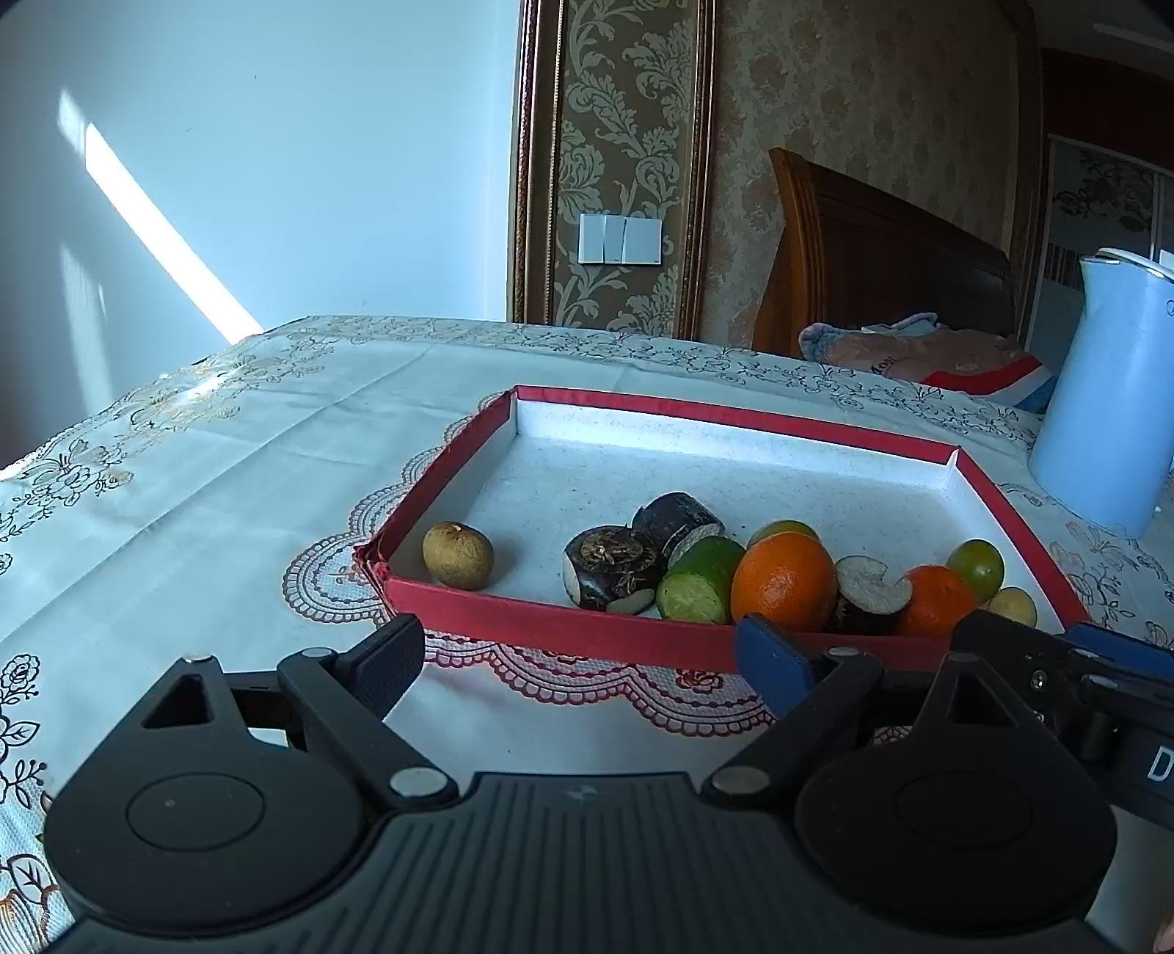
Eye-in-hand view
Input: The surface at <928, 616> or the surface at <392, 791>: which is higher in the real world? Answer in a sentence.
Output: The one that's higher is the surface at <392, 791>.
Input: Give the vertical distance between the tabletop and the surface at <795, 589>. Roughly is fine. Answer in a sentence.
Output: The surface at <795, 589> is 44 mm above the tabletop.
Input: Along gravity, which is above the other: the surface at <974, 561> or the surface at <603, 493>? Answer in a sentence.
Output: The one that's higher is the surface at <974, 561>.
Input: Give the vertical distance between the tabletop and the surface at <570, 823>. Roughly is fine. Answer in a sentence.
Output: Measured up from the tabletop, the surface at <570, 823> is at 101 mm.
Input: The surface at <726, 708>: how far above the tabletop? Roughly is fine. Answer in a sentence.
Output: Measured up from the tabletop, the surface at <726, 708> is at 0 mm.
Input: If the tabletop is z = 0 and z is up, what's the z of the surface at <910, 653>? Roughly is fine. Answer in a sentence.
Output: Measured up from the tabletop, the surface at <910, 653> is at 31 mm.
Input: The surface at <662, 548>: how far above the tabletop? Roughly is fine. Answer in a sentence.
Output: The surface at <662, 548> is 23 mm above the tabletop.
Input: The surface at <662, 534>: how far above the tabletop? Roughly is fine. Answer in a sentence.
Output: The surface at <662, 534> is 27 mm above the tabletop.
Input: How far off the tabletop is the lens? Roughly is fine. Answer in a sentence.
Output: The lens's height over the tabletop is 157 mm.
